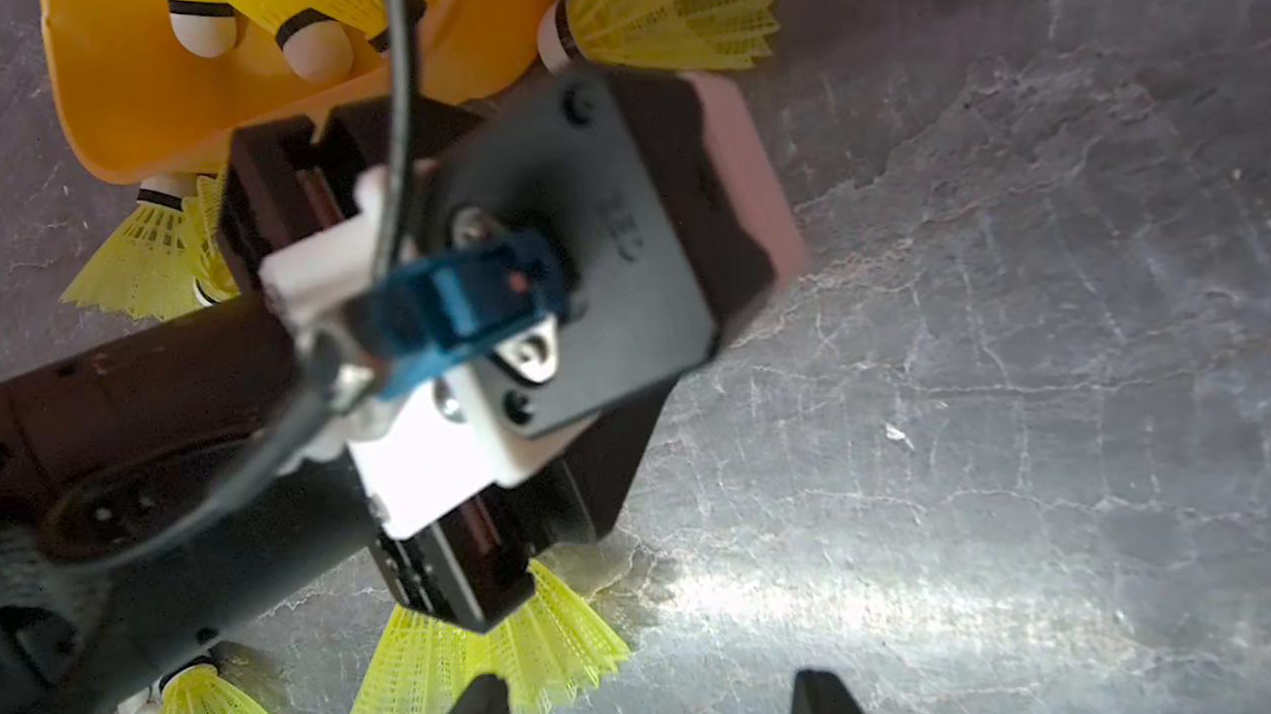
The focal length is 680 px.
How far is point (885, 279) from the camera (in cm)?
21.3
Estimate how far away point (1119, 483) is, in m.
0.19
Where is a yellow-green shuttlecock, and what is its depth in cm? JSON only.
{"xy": [550, 648], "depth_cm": 23.5}
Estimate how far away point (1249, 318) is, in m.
0.17
